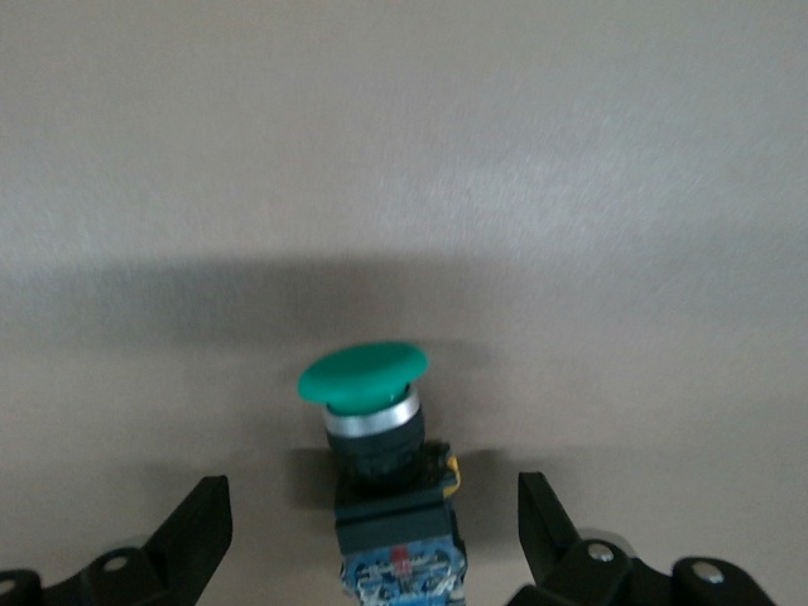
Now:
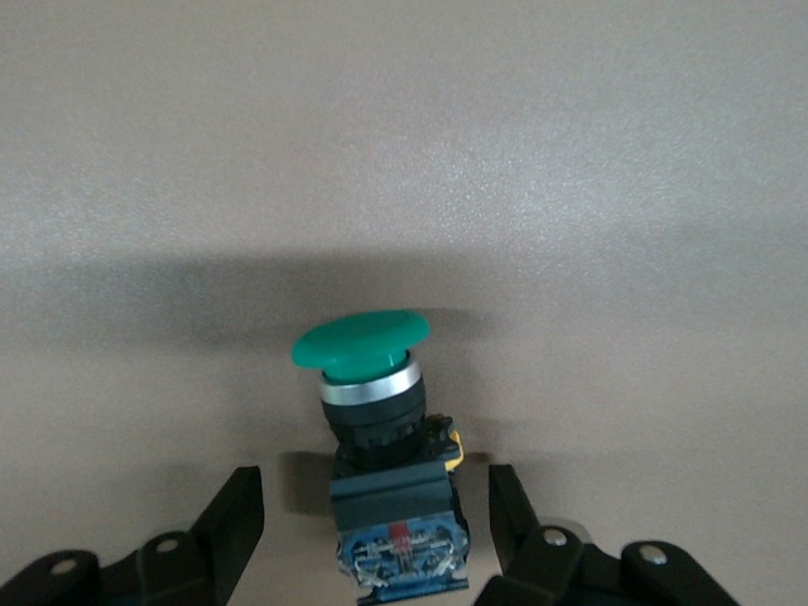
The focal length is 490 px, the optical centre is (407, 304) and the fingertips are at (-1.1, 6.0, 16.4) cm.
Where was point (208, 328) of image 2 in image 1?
[202, 331]
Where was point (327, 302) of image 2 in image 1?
[326, 307]
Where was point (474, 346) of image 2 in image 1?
[474, 355]
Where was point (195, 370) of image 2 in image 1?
[188, 370]
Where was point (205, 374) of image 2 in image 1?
[198, 374]
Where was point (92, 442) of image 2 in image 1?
[86, 440]
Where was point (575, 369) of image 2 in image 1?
[575, 371]
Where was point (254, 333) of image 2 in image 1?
[250, 335]
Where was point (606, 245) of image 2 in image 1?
[607, 251]
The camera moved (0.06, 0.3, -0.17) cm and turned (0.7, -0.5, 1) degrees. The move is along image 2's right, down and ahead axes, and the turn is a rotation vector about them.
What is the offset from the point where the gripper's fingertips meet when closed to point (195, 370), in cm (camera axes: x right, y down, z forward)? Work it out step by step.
Match in image 1: (188, 370)
Lens distortion: small
Corrected for the turn = (188, 370) rotated by (-0.7, 0.5, -1) degrees = (194, 380)
Disparity in y = 380 − 370 = 10 px
Pixels from centre = 380 − 304 = 76 px
Depth = (focal length × move down − pixels from centre × move ahead) ÷ disparity = (490 × 0.3 − 76 × (-0.17)) ÷ 10 = (147 − (-12.92)) ÷ 10 = 159.92 ÷ 10 = 16.0 cm
Right of the camera = (x − centre x) × depth ÷ focal length = (195 − 407) × 16.0 ÷ 490 = -6.9 cm
Down from the camera = (y − centre y) × depth ÷ focal length = (370 − 304) × 16.0 ÷ 490 = 2.2 cm
From the fingertips = (right, down, depth) − fingertips = (-6.9, 2.2, 16.0) − (-1.1, 6.0, 16.4) = (-5.8, -3.8, -0.4) cm
Between the fingers? no
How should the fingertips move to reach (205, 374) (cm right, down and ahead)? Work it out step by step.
Match in image 1: (198, 374)
Lens distortion: small
Corrected for the turn = (198, 374) rotated by (-0.7, 0.5, -1) degrees = (204, 383)
Disparity in y = 383 − 374 = 9 px, too small to triangulate
Depth by eye ≈ 15.6 cm
Right of the camera = (x − centre x) × depth ÷ focal length = (205 − 407) × 15.6 ÷ 490 = -6.4 cm
Down from the camera = (y − centre y) × depth ÷ focal length = (374 − 304) × 15.6 ÷ 490 = 2.2 cm
From the fingertips = (right, down, depth) − fingertips = (-6.4, 2.2, 15.6) − (-1.1, 6.0, 16.4) = (-5.3, -3.8, -0.8) cm
Between the fingers? no
